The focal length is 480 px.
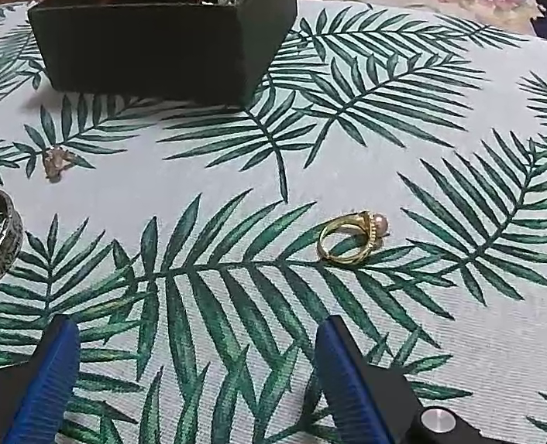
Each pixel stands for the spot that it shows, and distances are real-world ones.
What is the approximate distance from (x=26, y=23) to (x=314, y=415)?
0.412 m

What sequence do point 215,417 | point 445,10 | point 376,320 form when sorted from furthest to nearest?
1. point 445,10
2. point 376,320
3. point 215,417

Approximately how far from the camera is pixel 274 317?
0.508ft

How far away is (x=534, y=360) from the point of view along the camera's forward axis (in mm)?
138

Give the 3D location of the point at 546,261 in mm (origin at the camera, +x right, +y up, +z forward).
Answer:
(109, -16, 166)

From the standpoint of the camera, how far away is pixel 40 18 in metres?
0.226

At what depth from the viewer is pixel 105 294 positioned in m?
0.161

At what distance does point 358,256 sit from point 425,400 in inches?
2.25

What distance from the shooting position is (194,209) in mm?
190

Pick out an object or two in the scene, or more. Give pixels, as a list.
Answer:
- gold pearl ring [346,239]

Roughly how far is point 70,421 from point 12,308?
2.12 inches

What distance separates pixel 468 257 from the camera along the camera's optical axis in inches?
6.67

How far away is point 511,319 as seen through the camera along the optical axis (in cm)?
15.0

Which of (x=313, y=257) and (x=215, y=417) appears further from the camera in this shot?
(x=313, y=257)

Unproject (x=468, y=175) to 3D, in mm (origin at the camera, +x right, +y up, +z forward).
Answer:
(88, 20, 201)

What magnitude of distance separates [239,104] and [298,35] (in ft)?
0.324

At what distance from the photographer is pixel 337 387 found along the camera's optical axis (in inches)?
4.05

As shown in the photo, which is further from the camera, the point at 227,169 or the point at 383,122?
the point at 383,122
